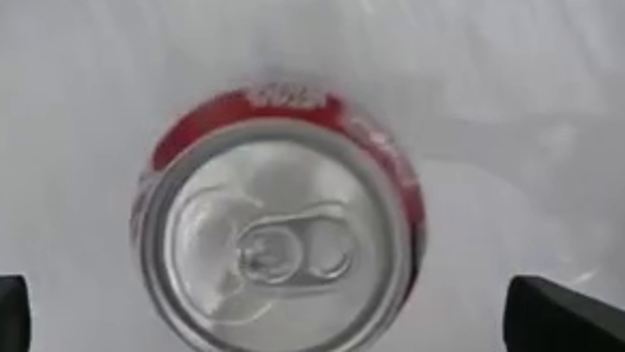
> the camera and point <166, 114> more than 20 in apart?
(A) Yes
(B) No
(B)
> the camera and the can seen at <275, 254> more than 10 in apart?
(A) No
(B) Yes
(A)
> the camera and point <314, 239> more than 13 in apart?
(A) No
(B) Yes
(A)
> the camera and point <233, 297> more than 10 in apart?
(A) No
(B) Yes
(A)
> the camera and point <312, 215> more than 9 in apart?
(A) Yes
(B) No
(B)
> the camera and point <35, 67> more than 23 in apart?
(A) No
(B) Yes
(A)
